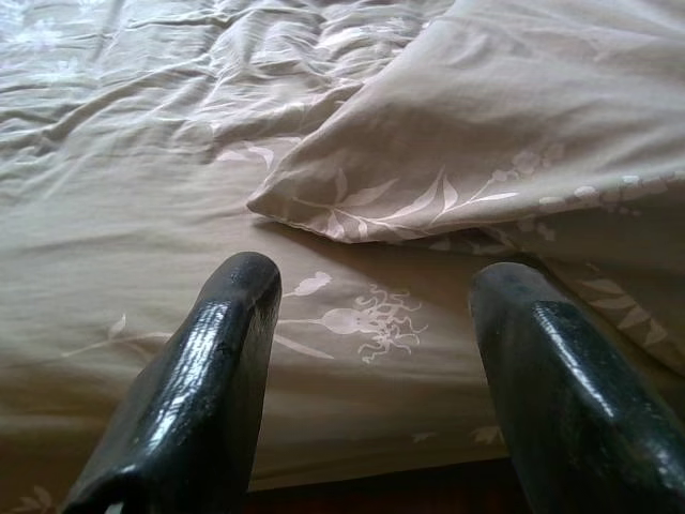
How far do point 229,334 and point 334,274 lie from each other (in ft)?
0.893

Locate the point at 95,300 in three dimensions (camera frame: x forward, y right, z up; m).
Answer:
(0.328, -0.188, -0.035)

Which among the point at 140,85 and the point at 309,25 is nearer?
the point at 140,85

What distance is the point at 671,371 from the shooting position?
29.4 centimetres

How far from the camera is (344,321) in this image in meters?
0.317

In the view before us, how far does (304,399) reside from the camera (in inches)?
11.97

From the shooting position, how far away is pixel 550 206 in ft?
0.867

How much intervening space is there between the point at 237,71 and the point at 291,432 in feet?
1.354

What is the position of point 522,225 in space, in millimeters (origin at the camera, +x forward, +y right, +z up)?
(293, 125, 20)

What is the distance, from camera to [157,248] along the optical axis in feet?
1.173

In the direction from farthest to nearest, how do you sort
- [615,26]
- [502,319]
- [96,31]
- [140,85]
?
[96,31] → [140,85] → [615,26] → [502,319]

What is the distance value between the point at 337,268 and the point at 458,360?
114mm

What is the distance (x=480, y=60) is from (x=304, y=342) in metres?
0.250

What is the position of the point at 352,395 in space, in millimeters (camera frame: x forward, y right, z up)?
(304, 8, -100)

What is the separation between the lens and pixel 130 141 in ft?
1.440

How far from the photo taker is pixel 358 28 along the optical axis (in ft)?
1.896

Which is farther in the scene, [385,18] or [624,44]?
[385,18]

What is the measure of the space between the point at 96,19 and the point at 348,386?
2.036 feet

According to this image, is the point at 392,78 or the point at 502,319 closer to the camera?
the point at 502,319

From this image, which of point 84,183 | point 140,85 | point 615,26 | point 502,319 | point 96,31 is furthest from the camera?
point 96,31

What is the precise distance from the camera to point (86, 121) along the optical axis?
0.462m

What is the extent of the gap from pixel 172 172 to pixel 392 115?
220 mm

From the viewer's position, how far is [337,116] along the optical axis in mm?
344
